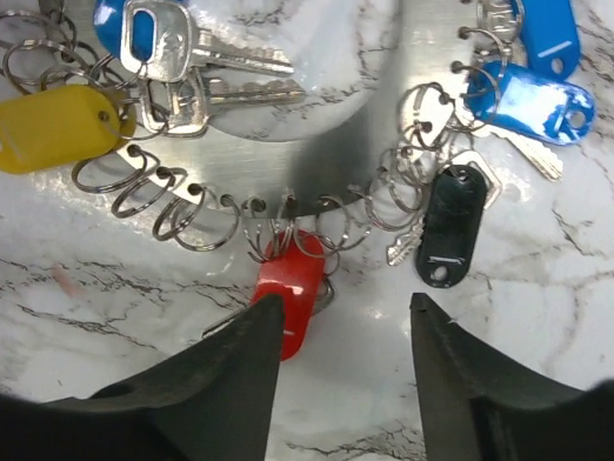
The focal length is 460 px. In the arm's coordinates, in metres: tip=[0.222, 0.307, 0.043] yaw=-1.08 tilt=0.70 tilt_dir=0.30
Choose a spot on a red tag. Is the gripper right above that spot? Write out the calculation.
Red tag: pixel (292, 276)
Going straight down, the gripper lands at: (337, 282)
Gap right in the picture ~ -0.017 m
Gap up in the picture ~ 0.004 m
Picture right, in the arm's axes = (cos(yaw), sin(yaw)) = (cos(-1.08), sin(-1.08)) = (0.471, -0.882)
Picture up, in the arm's axes = (-sin(yaw), cos(yaw)) = (0.882, 0.471)
Move = gap right * picture right + gap up * picture up = -0.017 * (0.471, -0.882) + 0.004 * (0.882, 0.471) = (-0.004, 0.017) m
Goal = tip + move = (0.222, 0.307) + (-0.004, 0.017) = (0.218, 0.324) m
Distance to move = sqrt((-0.004)**2 + 0.017**2) = 0.017 m
Lined up (within 0.02 m)? 0.017 < 0.02, so yes
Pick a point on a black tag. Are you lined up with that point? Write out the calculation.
Black tag: pixel (459, 188)
Going straight down, the gripper lands at: (337, 282)
Gap right in the picture ~ 0.047 m
Gap up in the picture ~ 0.034 m
Picture right, in the arm's axes = (cos(yaw), sin(yaw)) = (cos(-1.08), sin(-1.08)) = (0.471, -0.882)
Picture up, in the arm's axes = (-sin(yaw), cos(yaw)) = (0.882, 0.471)
Move = gap right * picture right + gap up * picture up = 0.047 * (0.471, -0.882) + 0.034 * (0.882, 0.471) = (0.052, -0.025) m
Goal = tip + move = (0.222, 0.307) + (0.052, -0.025) = (0.274, 0.282) m
Distance to move = sqrt(0.052**2 + (-0.025)**2) = 0.058 m
Lined up (within 0.02 m)? 0.058 >= 0.02, so no
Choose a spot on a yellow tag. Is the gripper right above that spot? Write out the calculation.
Yellow tag: pixel (61, 125)
Going straight down, the gripper lands at: (337, 282)
Gap right in the picture ~ -0.084 m
Gap up in the picture ~ 0.057 m
Picture right, in the arm's axes = (cos(yaw), sin(yaw)) = (cos(-1.08), sin(-1.08)) = (0.471, -0.882)
Picture up, in the arm's axes = (-sin(yaw), cos(yaw)) = (0.882, 0.471)
Move = gap right * picture right + gap up * picture up = -0.084 * (0.471, -0.882) + 0.057 * (0.882, 0.471) = (0.011, 0.101) m
Goal = tip + move = (0.222, 0.307) + (0.011, 0.101) = (0.233, 0.408) m
Distance to move = sqrt(0.011**2 + 0.101**2) = 0.102 m
Lined up (within 0.02 m)? 0.102 >= 0.02, so no
